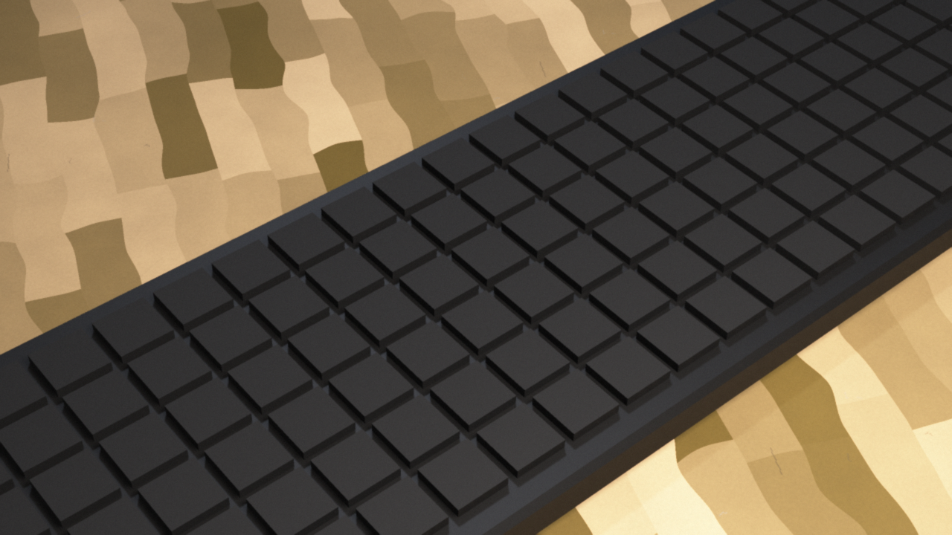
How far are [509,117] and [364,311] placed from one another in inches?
3.83

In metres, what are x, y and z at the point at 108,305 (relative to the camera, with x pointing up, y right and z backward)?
(-0.010, -0.102, -0.400)

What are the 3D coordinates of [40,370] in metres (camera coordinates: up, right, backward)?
(-0.027, -0.114, -0.378)

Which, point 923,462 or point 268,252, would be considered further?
point 268,252

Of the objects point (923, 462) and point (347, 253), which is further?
point (347, 253)

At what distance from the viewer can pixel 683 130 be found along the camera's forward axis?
0.461 meters

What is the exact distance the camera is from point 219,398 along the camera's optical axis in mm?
372

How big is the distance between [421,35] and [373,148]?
67mm

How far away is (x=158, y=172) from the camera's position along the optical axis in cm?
46.3

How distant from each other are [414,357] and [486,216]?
0.063 m

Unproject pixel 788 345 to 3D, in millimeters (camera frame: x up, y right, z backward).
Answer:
(-22, 87, -401)

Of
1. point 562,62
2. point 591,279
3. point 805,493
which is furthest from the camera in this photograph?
point 562,62

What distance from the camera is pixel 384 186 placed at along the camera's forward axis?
43.4cm

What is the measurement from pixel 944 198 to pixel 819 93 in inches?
2.30

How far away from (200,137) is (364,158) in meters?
0.056

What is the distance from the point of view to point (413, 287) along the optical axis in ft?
1.323

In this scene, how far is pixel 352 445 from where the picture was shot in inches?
14.25

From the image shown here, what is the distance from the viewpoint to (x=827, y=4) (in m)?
0.511

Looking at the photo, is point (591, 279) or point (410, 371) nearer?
point (410, 371)

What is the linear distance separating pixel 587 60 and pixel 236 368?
0.196m

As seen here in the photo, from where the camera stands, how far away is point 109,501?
351 millimetres

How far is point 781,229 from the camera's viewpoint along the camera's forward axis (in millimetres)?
424

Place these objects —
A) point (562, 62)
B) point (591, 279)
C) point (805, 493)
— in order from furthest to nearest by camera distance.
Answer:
point (562, 62) → point (591, 279) → point (805, 493)
